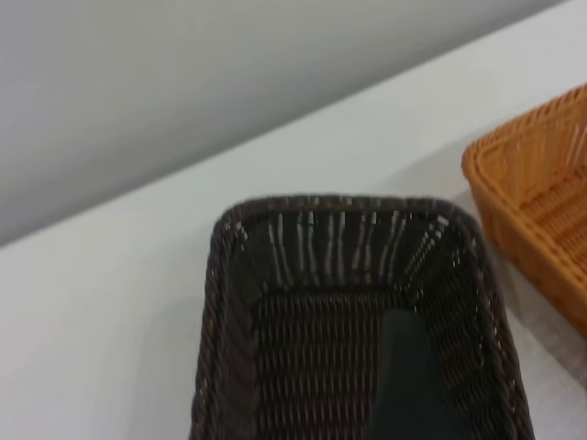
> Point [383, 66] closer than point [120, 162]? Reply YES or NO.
NO
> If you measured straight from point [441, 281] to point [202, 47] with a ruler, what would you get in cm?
34.2
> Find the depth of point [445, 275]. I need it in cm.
44.5
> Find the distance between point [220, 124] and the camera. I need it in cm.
67.4
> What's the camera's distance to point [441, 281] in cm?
45.0
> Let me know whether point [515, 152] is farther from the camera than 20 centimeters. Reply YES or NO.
YES
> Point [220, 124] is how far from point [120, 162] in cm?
12.4
